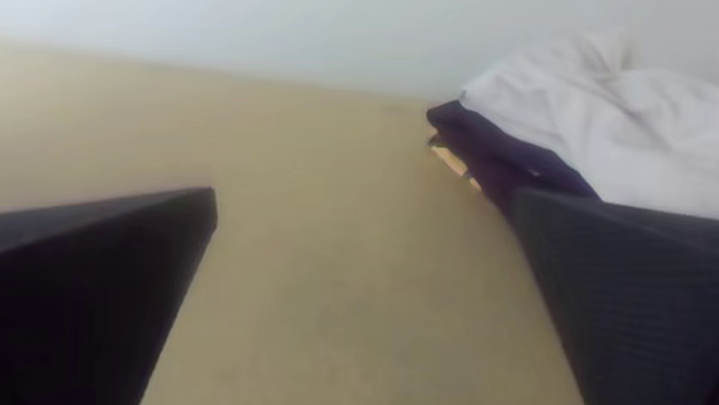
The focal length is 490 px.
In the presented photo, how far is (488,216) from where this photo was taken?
0.368m

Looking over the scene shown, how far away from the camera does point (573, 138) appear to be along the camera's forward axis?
0.976 ft

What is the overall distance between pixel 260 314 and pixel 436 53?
55.5 centimetres

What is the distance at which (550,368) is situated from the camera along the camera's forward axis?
0.802ft

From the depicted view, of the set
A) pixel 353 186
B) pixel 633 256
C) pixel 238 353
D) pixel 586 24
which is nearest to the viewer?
pixel 633 256

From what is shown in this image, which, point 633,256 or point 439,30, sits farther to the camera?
point 439,30

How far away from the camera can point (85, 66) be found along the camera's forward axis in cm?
56.7

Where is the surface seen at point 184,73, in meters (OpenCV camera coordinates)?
(-0.225, -0.156, 0.578)

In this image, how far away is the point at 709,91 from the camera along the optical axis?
0.306 m

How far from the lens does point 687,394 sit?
2.15 inches

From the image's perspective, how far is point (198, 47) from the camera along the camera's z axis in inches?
30.12

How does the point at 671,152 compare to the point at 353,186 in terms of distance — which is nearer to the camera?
the point at 671,152

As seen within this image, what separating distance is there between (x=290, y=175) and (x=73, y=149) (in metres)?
0.203

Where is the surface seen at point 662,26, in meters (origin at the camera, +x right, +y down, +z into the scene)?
(0.486, -0.251, 0.631)

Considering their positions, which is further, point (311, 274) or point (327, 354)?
point (311, 274)

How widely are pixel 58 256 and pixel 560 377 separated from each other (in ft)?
0.814

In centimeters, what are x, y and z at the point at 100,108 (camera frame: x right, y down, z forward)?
(-27.6, -8.5, 46.2)

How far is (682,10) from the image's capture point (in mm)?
612

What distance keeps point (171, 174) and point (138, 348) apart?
1.060 feet

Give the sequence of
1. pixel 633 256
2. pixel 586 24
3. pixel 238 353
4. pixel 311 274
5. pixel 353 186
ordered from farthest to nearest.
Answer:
1. pixel 586 24
2. pixel 353 186
3. pixel 311 274
4. pixel 238 353
5. pixel 633 256

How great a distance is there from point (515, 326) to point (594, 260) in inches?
8.26

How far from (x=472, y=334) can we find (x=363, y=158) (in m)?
0.211

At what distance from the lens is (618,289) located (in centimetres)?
7.2
